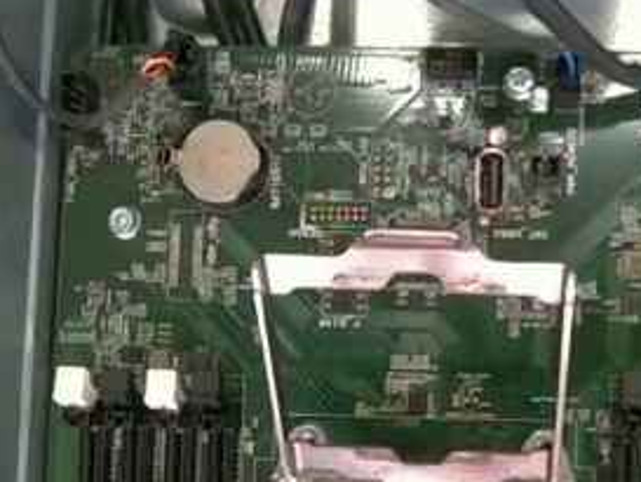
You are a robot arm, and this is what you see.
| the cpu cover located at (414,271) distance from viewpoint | 22.1 centimetres |
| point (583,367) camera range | 21.0 centimetres |
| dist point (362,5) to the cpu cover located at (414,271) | 7.5 centimetres |
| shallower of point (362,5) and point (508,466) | point (508,466) |
